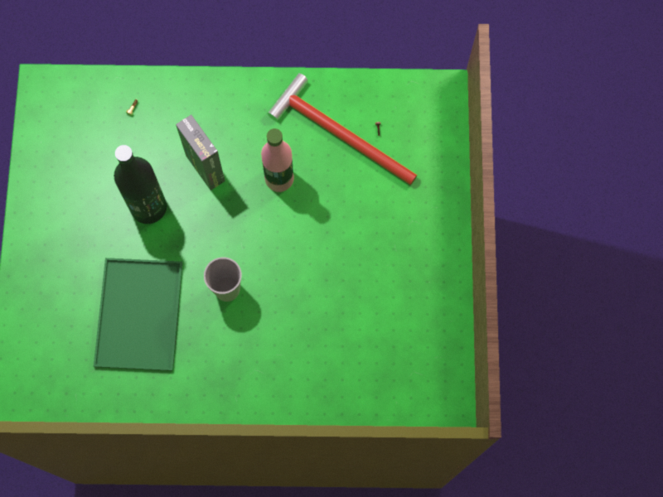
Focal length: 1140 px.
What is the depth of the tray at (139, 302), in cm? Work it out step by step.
Actual size ~ 22.2 cm
Edge pixels: (133, 368), (143, 260)
Apparent size = sqrt((143 - 133)**2 + (368 - 260)**2) = 108 px
Depth = focal length * actual size / apparent size = 1140 * 22.2 / 108 = 234.3 cm
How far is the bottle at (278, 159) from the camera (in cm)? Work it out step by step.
Actual size ~ 5.8 cm
Edge pixels: (262, 162), (291, 158)
Apparent size = sqrt((291 - 262)**2 + (162 - 158)**2) = 29 px
Depth = focal length * actual size / apparent size = 1140 * 5.8 / 29 = 228.0 cm
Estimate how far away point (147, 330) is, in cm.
226.7
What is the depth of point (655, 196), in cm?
331.5
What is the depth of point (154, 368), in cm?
223.8
